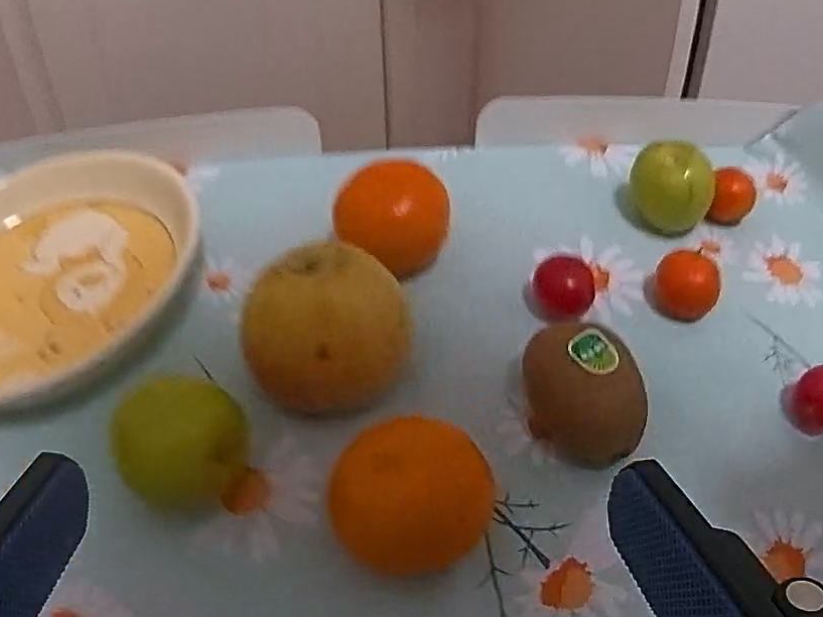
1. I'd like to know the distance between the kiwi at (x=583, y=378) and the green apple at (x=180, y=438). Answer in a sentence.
The straight-line distance between the kiwi at (x=583, y=378) and the green apple at (x=180, y=438) is 0.152 meters.
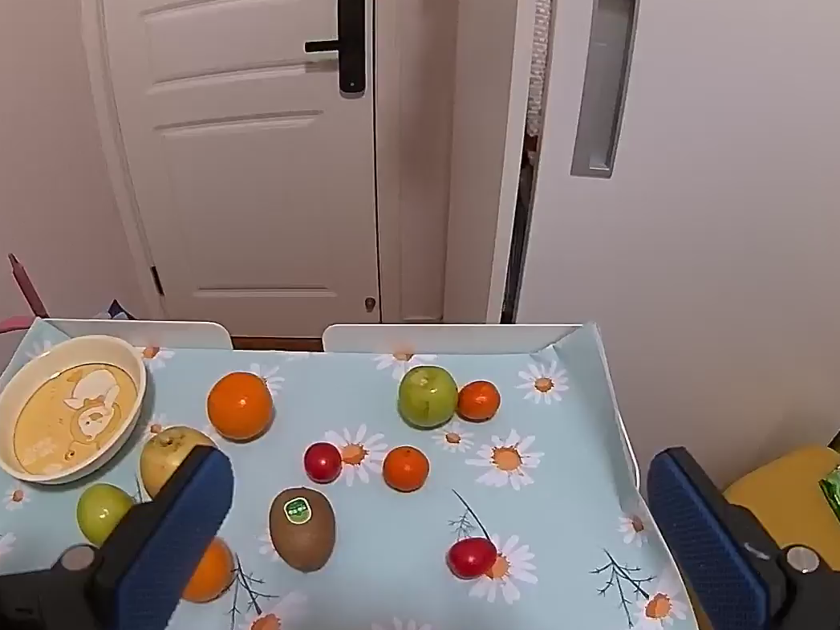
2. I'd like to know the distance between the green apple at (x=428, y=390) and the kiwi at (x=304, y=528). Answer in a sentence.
The straight-line distance between the green apple at (x=428, y=390) and the kiwi at (x=304, y=528) is 0.158 meters.
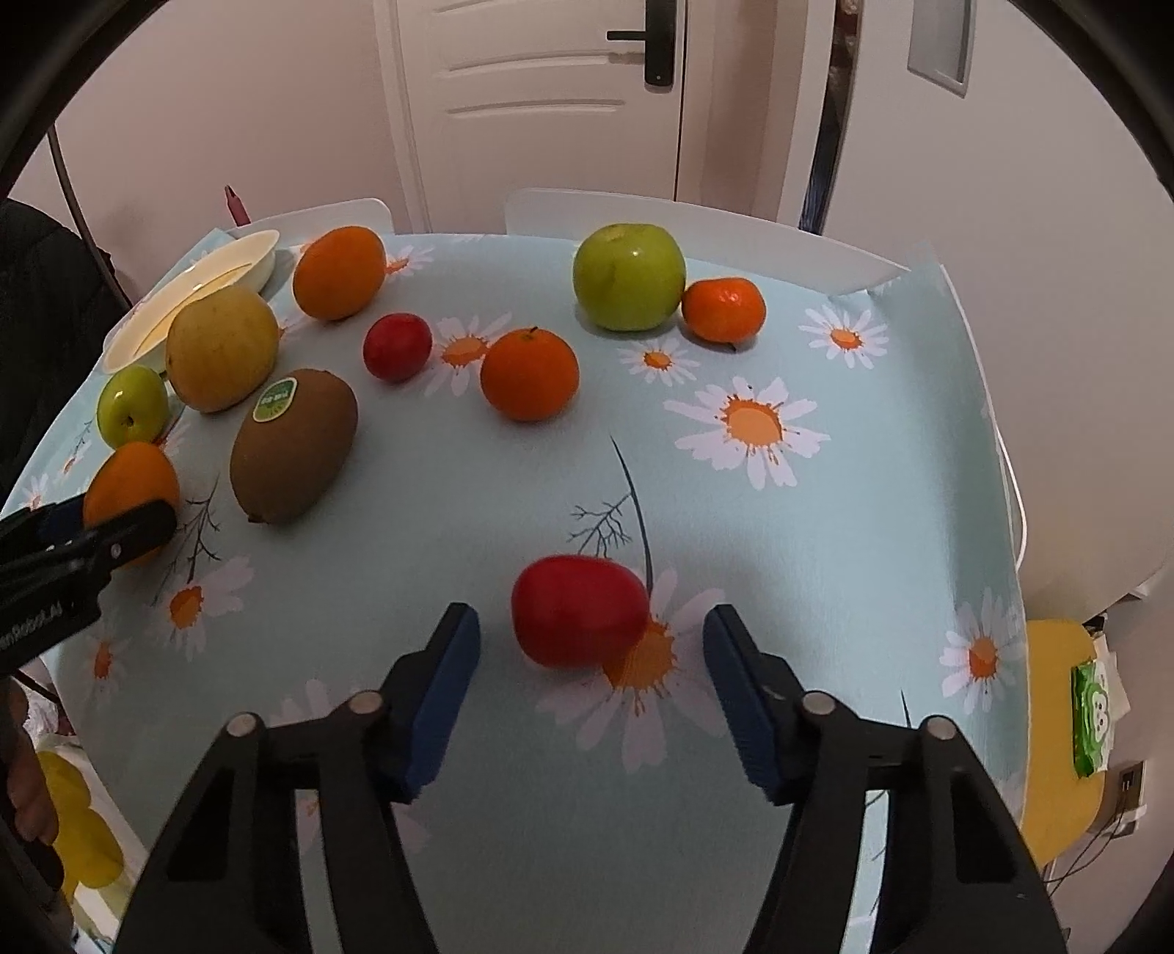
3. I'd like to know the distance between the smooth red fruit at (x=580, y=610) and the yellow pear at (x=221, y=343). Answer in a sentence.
The straight-line distance between the smooth red fruit at (x=580, y=610) and the yellow pear at (x=221, y=343) is 0.212 meters.
